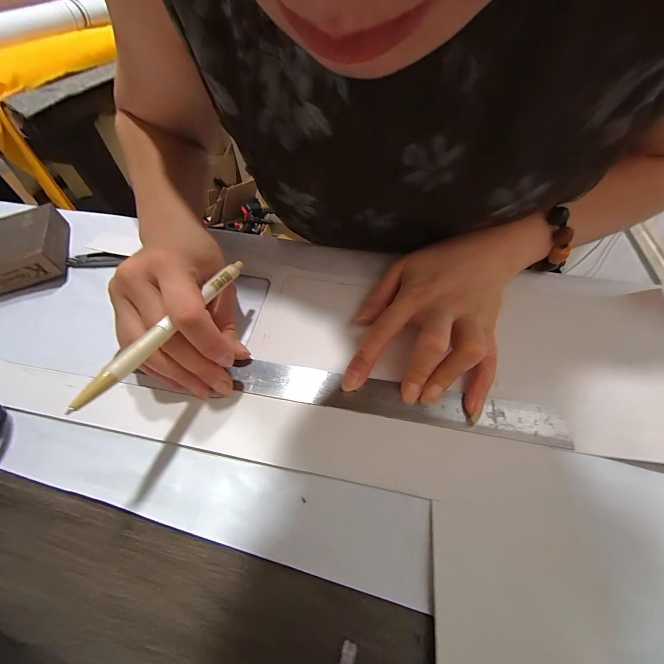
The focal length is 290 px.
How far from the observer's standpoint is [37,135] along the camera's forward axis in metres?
0.59

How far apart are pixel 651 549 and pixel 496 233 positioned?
0.685 feet

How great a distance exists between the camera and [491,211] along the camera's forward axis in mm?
197

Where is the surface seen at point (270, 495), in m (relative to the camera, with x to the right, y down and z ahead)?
(-0.035, 0.095, 0.166)

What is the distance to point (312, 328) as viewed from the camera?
0.24m

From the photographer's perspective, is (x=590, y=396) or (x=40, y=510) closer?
(x=40, y=510)

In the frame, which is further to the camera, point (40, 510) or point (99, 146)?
point (99, 146)

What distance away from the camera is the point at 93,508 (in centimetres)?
16.6

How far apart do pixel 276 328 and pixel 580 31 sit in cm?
23.5

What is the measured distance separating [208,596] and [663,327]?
348mm

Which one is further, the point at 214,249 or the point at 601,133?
the point at 214,249

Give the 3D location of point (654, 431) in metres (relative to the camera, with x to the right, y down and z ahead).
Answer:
(0.198, 0.061, 0.176)

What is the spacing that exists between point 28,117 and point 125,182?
25.7cm

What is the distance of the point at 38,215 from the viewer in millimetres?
292

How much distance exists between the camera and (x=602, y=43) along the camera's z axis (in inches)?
5.26

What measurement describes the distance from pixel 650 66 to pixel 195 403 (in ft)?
1.03

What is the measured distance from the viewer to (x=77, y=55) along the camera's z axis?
2.094 feet

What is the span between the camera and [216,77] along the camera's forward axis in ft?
0.63

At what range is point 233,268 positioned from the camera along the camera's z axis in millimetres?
217

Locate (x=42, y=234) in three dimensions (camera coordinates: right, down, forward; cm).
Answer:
(-27.0, -9.1, 26.7)

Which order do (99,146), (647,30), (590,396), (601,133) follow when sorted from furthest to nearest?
(99,146)
(590,396)
(601,133)
(647,30)

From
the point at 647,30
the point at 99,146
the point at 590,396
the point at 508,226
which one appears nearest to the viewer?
the point at 647,30

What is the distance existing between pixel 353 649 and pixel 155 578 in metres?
0.10
